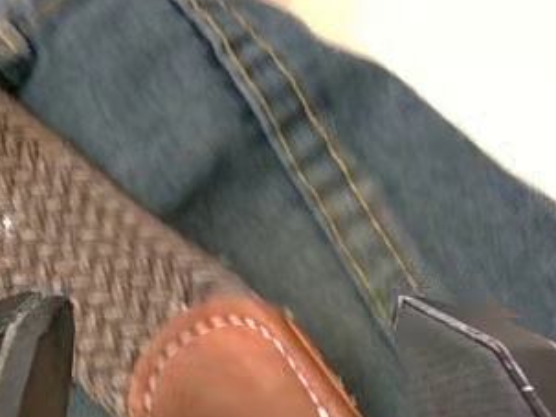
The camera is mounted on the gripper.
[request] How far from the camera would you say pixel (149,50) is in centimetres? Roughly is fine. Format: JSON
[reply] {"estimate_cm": 16}
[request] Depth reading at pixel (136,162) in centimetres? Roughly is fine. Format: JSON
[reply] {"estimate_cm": 15}
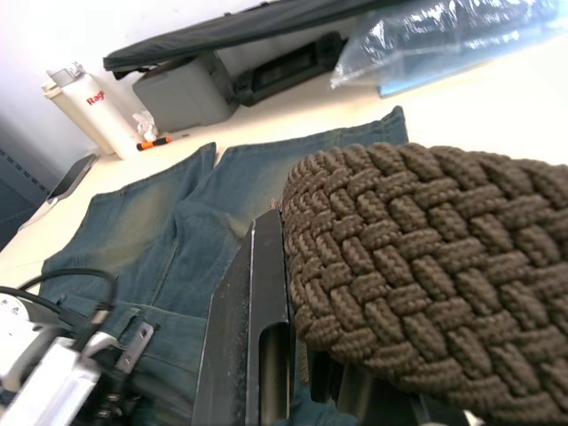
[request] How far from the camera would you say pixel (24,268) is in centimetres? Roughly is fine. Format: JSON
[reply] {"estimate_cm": 60}
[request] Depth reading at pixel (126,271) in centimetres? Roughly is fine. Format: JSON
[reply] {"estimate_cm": 45}
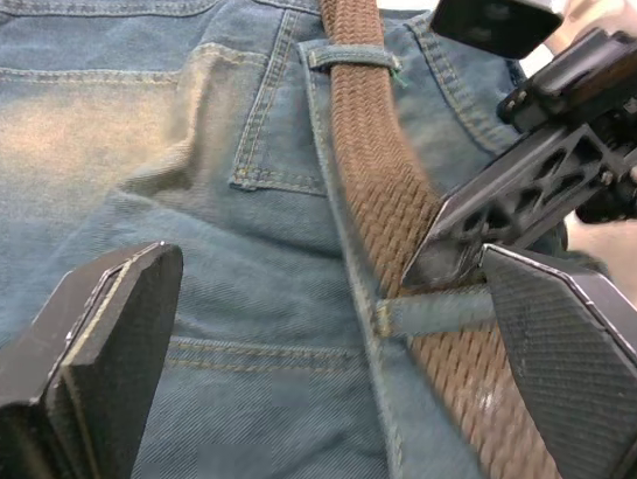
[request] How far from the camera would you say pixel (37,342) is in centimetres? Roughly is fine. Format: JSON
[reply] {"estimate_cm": 6}
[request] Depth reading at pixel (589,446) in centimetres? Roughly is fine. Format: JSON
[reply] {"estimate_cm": 7}
